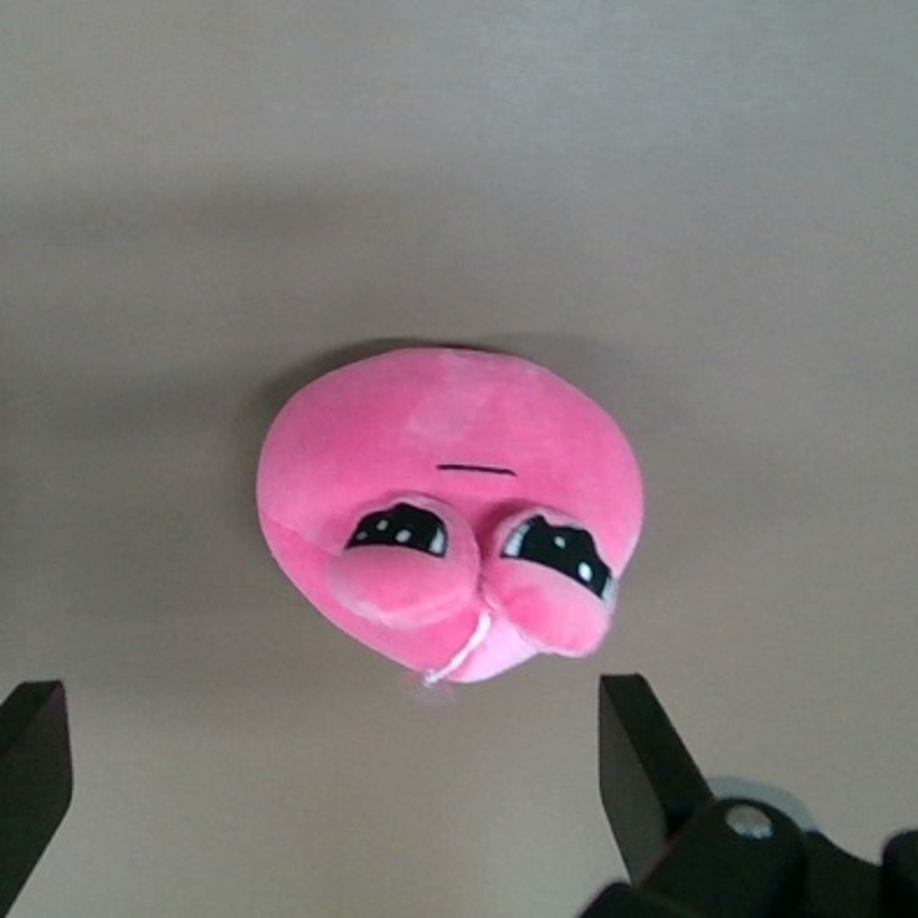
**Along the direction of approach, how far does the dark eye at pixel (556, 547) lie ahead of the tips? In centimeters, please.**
19.2

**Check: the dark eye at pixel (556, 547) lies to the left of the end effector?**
no

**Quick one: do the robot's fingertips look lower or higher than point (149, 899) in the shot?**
higher

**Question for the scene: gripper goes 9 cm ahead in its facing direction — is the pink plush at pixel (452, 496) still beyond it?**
yes

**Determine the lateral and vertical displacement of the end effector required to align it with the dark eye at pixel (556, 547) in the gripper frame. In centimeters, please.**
7.8 right, then 3.5 down

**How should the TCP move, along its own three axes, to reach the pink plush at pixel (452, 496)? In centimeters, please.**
3.8 right, then 2.3 down, then 22.6 forward

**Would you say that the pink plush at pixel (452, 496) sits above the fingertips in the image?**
yes

